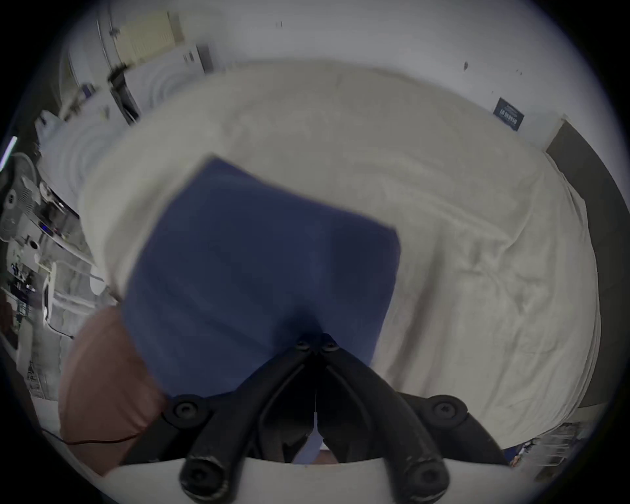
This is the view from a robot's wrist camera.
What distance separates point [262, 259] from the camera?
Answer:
About 15 cm
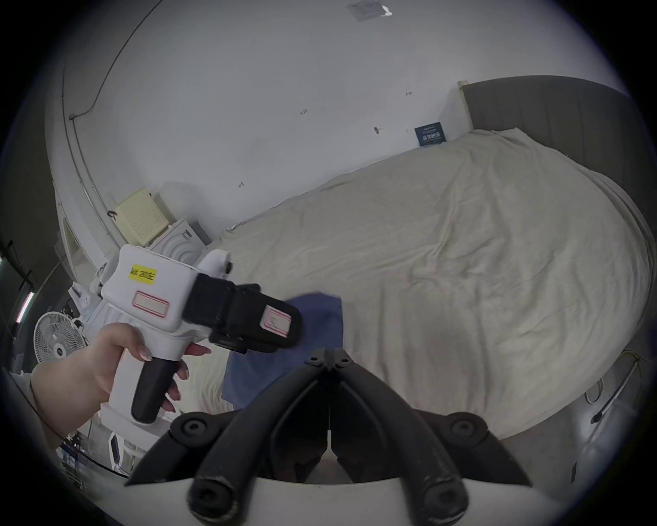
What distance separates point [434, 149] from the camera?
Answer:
About 74 cm
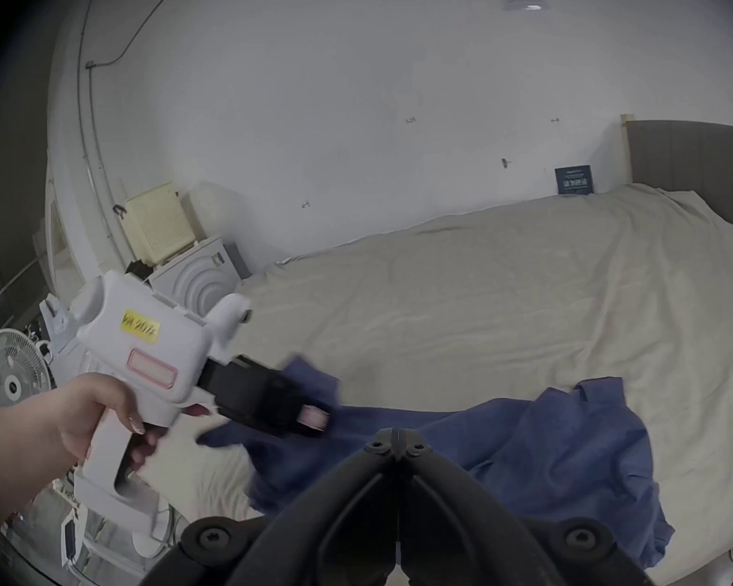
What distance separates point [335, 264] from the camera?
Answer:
About 98 cm
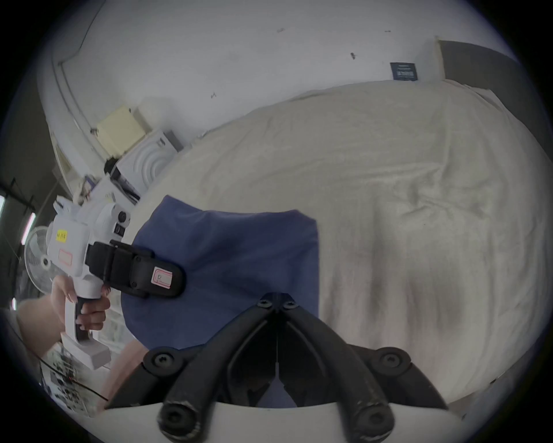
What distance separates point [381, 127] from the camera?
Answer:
About 25 cm
